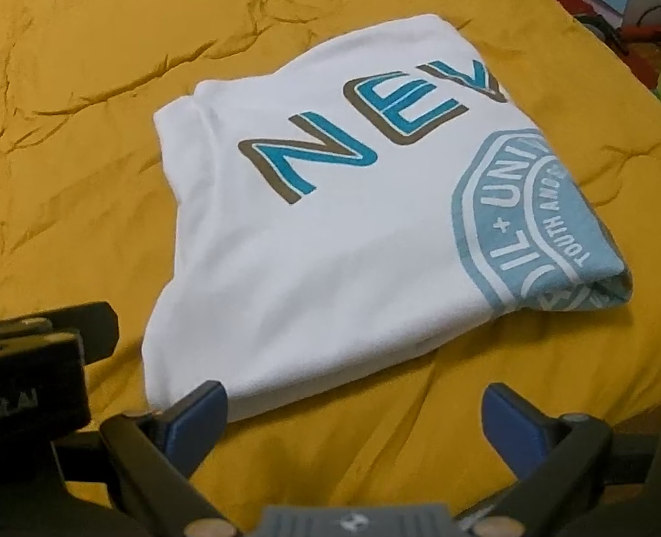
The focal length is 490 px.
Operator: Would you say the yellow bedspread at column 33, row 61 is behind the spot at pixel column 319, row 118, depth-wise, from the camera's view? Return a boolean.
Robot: True
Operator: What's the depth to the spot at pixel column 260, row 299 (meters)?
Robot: 0.253
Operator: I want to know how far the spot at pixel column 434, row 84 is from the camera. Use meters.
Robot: 0.336
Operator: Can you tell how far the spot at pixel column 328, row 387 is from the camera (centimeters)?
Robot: 24.4
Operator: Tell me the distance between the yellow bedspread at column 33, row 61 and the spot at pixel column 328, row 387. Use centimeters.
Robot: 60.0
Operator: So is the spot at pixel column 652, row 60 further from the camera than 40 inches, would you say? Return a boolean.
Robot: True
